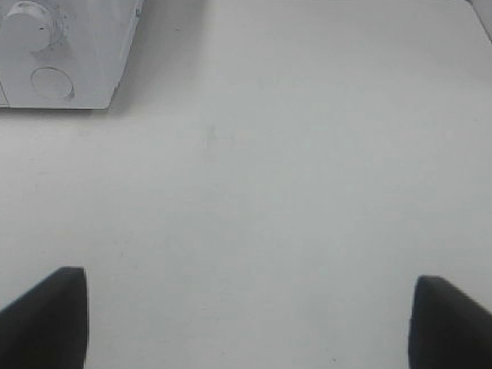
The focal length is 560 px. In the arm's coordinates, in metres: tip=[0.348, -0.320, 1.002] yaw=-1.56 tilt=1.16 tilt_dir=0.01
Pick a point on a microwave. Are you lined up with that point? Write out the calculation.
Microwave: at (18, 3)
Spot straight below the gripper: below the image
Error right in the image ≈ -0.176 m
Error up in the image ≈ 0.340 m
Image right, in the arm's axes = (cos(yaw), sin(yaw)) = (cos(-1.56), sin(-1.56)) = (0.011, -1.000)
Image up, in the arm's axes = (-sin(yaw), cos(yaw)) = (1.000, 0.011)
Move = error right · image right + error up · image up = -0.176 · (0.011, -1.000) + 0.340 · (1.000, 0.011) = (0.338, 0.180) m
New position = tip + move = (0.348, -0.320) + (0.338, 0.180) = (0.686, -0.140) m
Distance to move = √(0.338² + 0.180²) = 0.383 m
Lined up (within 0.02 m)? 0.383 ≥ 0.02, so no
